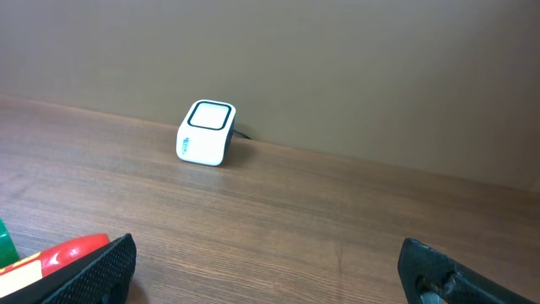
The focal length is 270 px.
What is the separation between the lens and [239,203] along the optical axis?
423 millimetres

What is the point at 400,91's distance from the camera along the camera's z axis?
0.561 meters

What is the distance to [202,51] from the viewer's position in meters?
0.581

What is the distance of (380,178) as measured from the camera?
0.562 m

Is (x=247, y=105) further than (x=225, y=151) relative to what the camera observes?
Yes

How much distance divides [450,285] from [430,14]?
1.872 feet

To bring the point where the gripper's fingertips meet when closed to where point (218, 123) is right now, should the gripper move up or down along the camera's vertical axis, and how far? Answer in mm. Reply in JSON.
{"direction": "up", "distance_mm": 87}

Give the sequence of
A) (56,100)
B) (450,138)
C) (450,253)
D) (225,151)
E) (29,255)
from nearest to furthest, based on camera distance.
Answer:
(29,255) → (450,253) → (225,151) → (450,138) → (56,100)

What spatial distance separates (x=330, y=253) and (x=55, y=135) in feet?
1.836

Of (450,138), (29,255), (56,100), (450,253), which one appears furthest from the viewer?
(56,100)

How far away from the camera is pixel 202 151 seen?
0.502 metres

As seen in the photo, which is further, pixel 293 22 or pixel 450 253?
pixel 293 22

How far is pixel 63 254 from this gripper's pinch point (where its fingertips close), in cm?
22.8

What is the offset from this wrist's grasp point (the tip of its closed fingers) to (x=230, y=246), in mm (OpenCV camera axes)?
(-45, 84, 247)

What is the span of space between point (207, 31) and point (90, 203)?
0.390 m

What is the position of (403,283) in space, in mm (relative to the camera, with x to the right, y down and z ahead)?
(46, 45, 92)

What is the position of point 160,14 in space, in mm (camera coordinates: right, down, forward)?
(-220, -281, 561)

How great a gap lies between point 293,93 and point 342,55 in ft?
0.408

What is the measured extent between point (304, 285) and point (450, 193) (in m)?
0.414

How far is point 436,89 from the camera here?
21.58 inches

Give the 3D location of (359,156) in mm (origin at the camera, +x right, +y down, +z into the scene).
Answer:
(214, 13, 634)

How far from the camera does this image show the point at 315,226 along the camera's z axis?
0.398 m

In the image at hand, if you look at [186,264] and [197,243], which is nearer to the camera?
[186,264]

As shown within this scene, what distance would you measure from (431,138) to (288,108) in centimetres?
31.9

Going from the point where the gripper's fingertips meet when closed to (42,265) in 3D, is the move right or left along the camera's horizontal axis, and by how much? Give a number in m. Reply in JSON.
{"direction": "left", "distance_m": 0.181}

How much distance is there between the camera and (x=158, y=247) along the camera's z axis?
323 millimetres

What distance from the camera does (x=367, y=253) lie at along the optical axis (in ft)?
1.188
